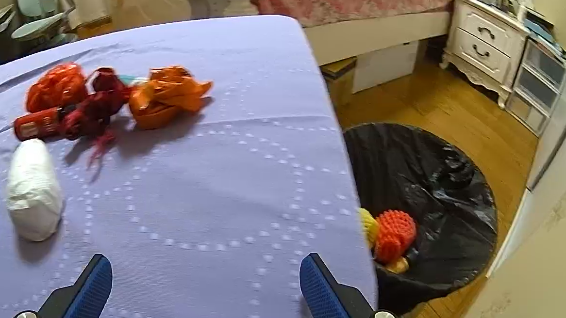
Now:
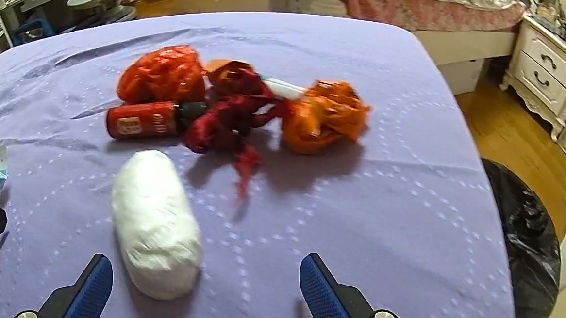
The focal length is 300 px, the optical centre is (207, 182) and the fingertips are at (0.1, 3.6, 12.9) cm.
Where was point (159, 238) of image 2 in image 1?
[21, 188]
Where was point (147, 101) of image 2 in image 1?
[42, 109]
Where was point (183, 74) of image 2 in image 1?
[65, 84]
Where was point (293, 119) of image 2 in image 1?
[130, 100]
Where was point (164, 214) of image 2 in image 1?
[27, 173]
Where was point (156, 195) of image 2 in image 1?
[25, 164]
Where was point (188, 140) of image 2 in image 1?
[62, 132]
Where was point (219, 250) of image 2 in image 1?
[76, 203]
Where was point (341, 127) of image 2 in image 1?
[170, 100]
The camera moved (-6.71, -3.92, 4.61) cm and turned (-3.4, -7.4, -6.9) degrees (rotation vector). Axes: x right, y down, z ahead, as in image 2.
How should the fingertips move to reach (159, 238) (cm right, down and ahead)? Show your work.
Match in image 1: (21, 188)
Lens distortion: too large to triangulate
Depth ≈ 11.5 cm
Right of the camera = (x - centre x) * depth / focal length = (159 - 207) * 11.5 / 300 = -1.8 cm
Down from the camera = (y - centre y) * depth / focal length = (238 - 182) * 11.5 / 300 = 2.1 cm
From the fingertips = (right, down, depth) - fingertips = (-1.8, 2.1, 11.5) - (0.1, 3.6, 12.9) = (-1.9, -1.5, -1.4) cm
Between the fingers? maybe
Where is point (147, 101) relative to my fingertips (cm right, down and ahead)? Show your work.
Match in image 1: (42, 109)
Lens distortion: too large to triangulate
Depth ≈ 22.1 cm
Right of the camera ≈ -4.6 cm
Down from the camera ≈ -6.2 cm
From the fingertips = (right, down, depth) - fingertips = (-4.6, -6.2, 22.1) - (0.1, 3.6, 12.9) = (-4.7, -9.8, 9.2) cm
Between the fingers? no
